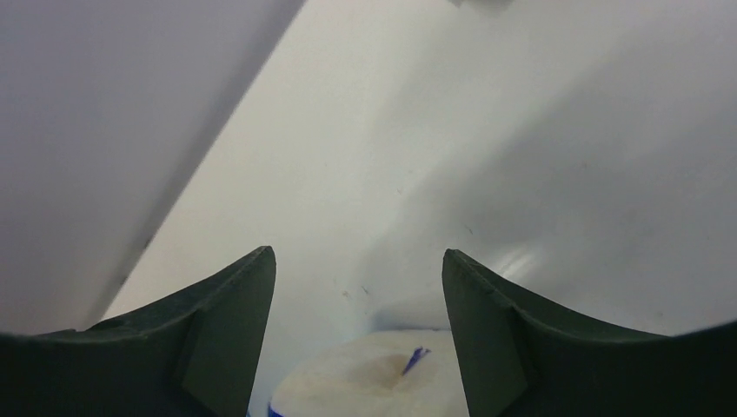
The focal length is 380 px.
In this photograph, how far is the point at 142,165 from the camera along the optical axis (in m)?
0.305

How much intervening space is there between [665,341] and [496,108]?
15.7cm

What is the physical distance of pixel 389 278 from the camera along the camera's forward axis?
0.225 meters

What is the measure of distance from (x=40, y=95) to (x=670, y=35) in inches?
12.35

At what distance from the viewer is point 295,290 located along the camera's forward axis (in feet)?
0.885

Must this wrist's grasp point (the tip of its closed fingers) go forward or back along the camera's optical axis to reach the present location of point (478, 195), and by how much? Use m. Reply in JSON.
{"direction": "forward", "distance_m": 0.042}

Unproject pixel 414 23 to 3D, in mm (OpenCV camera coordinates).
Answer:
(26, -99, 201)

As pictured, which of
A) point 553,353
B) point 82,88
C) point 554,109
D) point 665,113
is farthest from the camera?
point 82,88

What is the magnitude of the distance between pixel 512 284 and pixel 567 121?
0.100 m

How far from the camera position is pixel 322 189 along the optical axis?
0.810 ft

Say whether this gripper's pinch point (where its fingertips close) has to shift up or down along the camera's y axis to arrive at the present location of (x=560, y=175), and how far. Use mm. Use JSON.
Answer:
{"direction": "up", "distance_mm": 33}

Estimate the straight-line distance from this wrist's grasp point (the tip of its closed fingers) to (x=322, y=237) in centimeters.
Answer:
10.5

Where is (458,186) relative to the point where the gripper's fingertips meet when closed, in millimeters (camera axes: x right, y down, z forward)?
(51, -29, 47)

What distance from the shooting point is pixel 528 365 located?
7.2cm

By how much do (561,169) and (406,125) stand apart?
0.082 metres

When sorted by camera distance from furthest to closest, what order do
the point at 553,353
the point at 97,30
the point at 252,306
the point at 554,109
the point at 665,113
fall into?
the point at 97,30
the point at 554,109
the point at 665,113
the point at 252,306
the point at 553,353

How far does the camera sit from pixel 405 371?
207 mm

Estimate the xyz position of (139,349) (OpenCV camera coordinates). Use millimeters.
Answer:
(-35, 22, 58)

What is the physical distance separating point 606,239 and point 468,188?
0.213 feet

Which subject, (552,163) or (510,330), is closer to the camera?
(510,330)

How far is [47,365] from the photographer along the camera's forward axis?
4.5 cm

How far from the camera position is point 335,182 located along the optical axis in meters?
0.241

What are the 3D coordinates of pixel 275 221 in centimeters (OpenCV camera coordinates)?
(-6.5, 1.0, 27.4)

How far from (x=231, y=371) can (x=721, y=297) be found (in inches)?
6.98

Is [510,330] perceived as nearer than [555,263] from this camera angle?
Yes

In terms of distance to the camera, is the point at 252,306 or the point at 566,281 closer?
the point at 252,306

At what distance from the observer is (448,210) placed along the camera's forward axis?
20.1 centimetres
